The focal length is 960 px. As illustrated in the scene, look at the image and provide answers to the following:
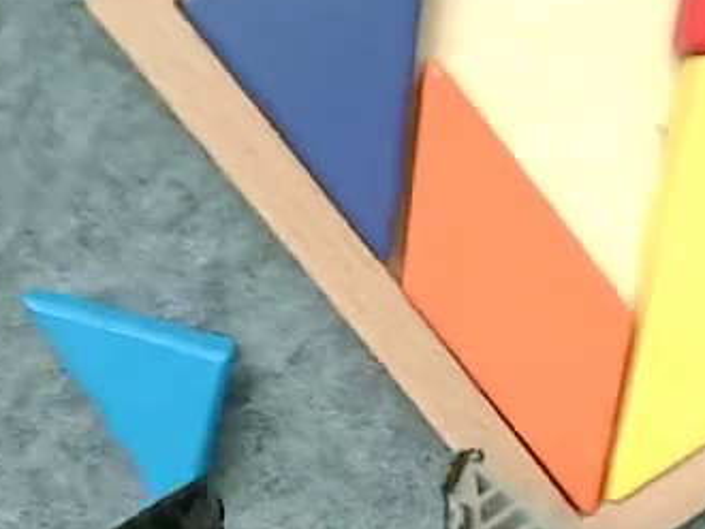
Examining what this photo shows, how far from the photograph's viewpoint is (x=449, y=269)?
5.93 inches

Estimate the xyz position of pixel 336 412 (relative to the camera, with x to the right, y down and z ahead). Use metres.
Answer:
(-0.003, 0.026, 0.166)

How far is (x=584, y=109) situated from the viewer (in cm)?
15.3

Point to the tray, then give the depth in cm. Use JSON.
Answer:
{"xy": [223, 107], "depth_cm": 14.6}

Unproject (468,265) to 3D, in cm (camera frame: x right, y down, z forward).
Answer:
(1.8, 0.0, 15.1)

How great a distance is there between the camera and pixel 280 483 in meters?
0.169

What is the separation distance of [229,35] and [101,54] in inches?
0.93

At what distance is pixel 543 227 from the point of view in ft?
0.490

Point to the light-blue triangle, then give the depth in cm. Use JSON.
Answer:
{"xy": [144, 387], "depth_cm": 15.4}

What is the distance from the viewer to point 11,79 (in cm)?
15.4

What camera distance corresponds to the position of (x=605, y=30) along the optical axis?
15.0 centimetres

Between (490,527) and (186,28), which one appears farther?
(186,28)

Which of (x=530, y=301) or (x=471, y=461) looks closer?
(x=471, y=461)

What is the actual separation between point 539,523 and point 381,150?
0.202ft

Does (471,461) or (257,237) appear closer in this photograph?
(471,461)

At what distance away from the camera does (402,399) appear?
0.542 ft

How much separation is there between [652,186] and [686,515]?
0.176 feet

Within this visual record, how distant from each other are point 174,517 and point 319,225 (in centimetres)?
5.3

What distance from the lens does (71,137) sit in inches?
6.14
